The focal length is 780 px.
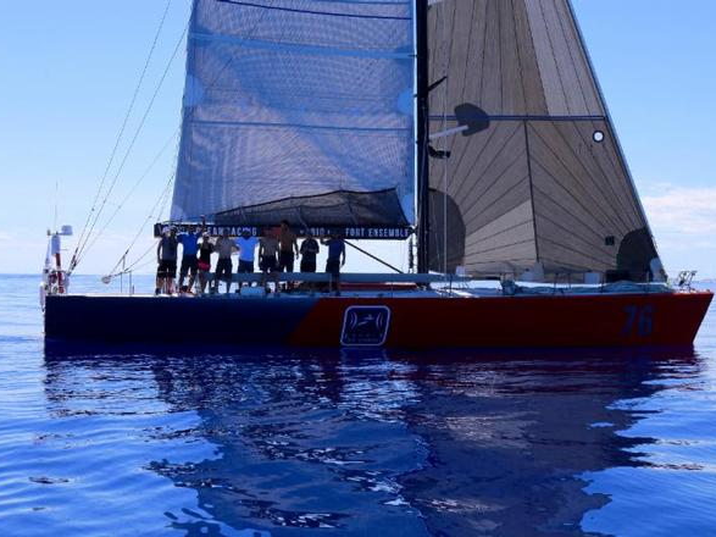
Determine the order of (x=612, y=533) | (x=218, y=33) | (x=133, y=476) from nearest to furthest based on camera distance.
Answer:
(x=612, y=533), (x=133, y=476), (x=218, y=33)

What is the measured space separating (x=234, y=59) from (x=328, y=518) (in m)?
13.7

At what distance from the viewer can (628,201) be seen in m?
18.1

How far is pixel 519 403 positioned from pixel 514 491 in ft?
14.2

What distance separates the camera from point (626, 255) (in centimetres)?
1813

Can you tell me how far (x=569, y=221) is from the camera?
18.1m

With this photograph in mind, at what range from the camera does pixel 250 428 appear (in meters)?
9.03

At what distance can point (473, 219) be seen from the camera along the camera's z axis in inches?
735

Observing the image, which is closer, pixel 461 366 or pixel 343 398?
pixel 343 398

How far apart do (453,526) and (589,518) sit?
1.12m

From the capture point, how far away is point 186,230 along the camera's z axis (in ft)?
59.3

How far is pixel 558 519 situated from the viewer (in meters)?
6.00

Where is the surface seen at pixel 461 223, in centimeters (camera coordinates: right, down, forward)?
(250, -107, 1877)

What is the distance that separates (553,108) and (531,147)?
1.11m

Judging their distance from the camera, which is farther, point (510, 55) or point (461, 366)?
point (510, 55)

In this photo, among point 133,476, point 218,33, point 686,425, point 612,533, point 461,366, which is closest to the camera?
point 612,533

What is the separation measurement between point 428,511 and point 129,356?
10.9 metres

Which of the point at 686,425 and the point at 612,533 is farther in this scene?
the point at 686,425

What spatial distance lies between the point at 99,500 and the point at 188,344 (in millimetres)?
10491

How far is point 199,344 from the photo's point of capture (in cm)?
1684

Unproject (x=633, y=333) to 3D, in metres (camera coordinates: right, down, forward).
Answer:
(6.10, 1.44, 17.18)

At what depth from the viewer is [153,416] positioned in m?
9.82

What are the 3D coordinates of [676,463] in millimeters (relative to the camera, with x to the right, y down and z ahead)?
(3223, 1970, 7858)
